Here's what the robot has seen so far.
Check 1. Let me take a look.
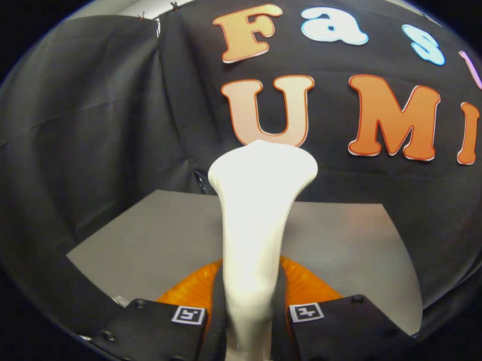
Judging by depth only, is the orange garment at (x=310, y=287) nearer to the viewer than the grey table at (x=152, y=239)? yes
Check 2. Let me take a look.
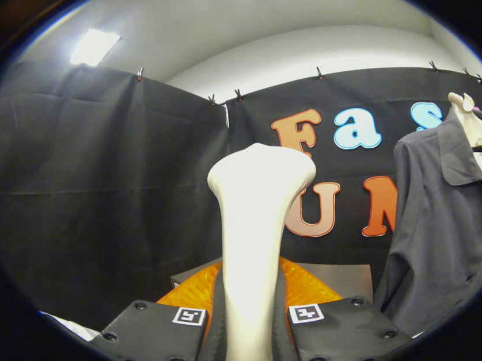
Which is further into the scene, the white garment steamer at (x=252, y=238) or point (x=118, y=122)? My answer is point (x=118, y=122).
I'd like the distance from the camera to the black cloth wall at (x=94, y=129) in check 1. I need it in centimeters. The camera is 45.5 centimeters from the black cloth wall at (x=94, y=129) in check 1.
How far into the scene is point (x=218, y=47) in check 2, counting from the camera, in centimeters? That's 171.4 centimeters.
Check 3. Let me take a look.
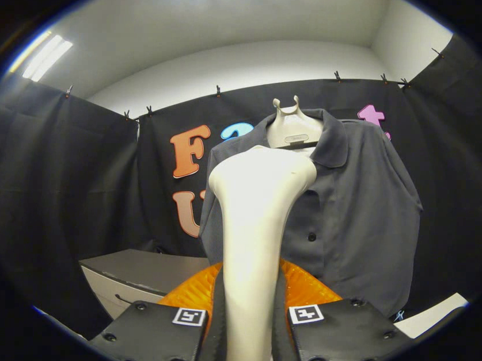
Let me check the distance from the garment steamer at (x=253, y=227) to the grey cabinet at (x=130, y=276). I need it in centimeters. Approximately 54.4 centimeters.
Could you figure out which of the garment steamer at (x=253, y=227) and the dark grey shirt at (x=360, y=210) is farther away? My answer is the dark grey shirt.
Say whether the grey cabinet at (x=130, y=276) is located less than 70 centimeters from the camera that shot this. yes
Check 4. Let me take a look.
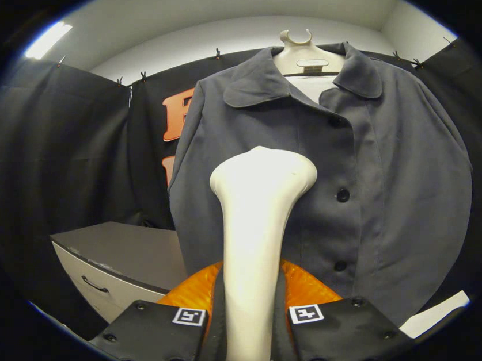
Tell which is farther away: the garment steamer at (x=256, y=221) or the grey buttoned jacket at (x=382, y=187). Probably the grey buttoned jacket.
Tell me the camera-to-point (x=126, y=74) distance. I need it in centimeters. Roughly 142.1 centimeters.
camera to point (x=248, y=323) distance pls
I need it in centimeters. The depth is 7.5 centimeters.
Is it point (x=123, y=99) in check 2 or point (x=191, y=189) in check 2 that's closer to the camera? Point (x=123, y=99) in check 2 is closer to the camera.
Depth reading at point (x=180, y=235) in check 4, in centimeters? It's 21.3 centimeters away.
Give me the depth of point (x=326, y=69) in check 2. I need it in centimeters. I'd say 84.2 centimeters.
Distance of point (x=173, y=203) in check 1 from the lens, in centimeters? Estimated at 38.7 centimeters.
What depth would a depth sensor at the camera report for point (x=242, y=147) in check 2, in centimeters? Depth: 115.9 centimeters.
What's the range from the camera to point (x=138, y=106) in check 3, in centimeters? Depth: 169.3 centimeters.
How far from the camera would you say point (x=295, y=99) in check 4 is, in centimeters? I'd estimate 19.7 centimeters.
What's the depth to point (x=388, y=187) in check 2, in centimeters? Close to 67.9 centimeters.
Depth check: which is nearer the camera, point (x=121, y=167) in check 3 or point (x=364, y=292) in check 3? That would be point (x=364, y=292) in check 3.
